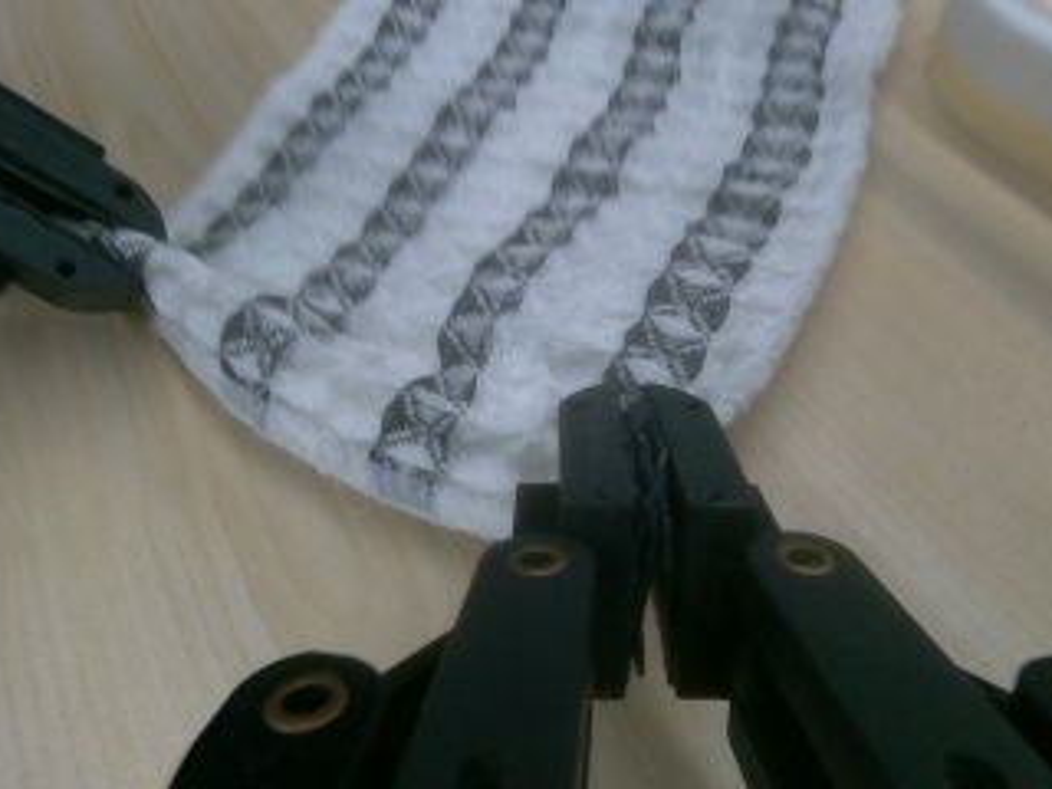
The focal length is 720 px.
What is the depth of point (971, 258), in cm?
13.9
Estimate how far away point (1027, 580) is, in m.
0.109
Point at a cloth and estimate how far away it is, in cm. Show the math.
Position in the image: (511, 215)
Edges: (146, 269), (823, 269)
Apparent size = 823 − 146 = 677 px
Actual size ≈ 13.2 cm
Depth = focal length × actual size / apparent size = 720 × 13.2 / 677 = 14.0 cm
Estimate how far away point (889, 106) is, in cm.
16.2
